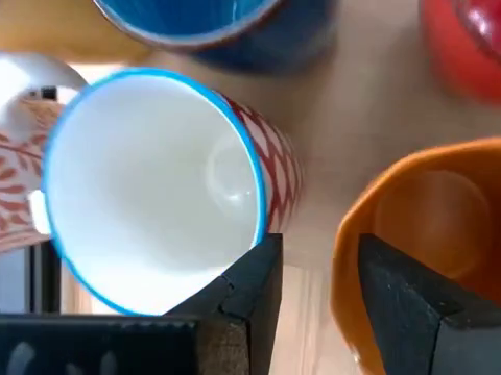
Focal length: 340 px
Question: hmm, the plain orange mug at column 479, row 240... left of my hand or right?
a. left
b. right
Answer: b. right

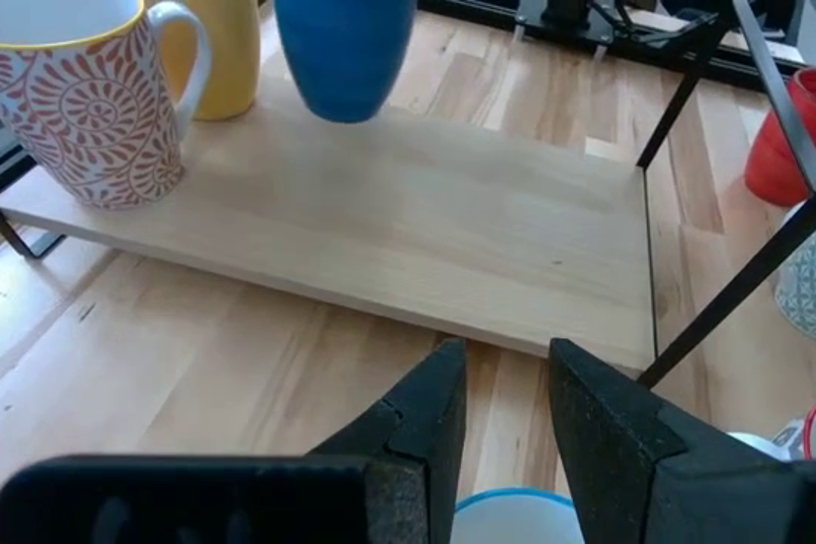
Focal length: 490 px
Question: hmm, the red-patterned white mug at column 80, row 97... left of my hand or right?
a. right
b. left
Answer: b. left

